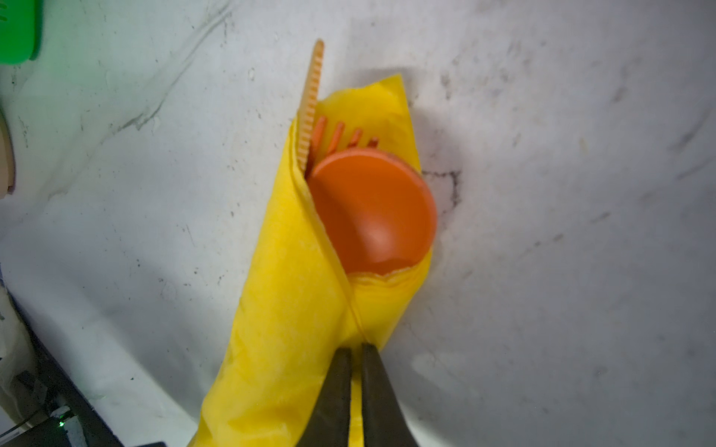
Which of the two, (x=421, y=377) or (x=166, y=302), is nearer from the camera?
(x=421, y=377)

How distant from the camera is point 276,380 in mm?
85

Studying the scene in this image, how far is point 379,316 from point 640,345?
6.6cm

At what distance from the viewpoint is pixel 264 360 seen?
0.084 meters

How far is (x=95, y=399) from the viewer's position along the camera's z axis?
0.795 feet

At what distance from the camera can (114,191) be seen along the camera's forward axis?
0.560ft

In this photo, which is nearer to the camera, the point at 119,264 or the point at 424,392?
the point at 424,392

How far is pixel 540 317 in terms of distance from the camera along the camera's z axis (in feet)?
0.233

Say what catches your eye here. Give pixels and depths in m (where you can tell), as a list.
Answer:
- toothed orange blade (311, 101)
- spoon (372, 208): 0.075 m
- fork (336, 135): 0.072 m

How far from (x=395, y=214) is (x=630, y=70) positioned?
0.202 feet

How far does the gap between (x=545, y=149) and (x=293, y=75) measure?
8.6 centimetres

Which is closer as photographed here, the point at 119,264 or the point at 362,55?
the point at 362,55

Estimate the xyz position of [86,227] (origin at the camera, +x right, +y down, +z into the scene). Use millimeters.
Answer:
(-213, 8, 199)

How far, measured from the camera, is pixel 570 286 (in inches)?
2.64

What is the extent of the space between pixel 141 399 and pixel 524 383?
26.4cm

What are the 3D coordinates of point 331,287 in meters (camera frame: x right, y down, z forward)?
(-0.007, 0.020, 0.076)

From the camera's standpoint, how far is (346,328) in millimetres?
82

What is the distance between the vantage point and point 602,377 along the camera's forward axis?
66 millimetres
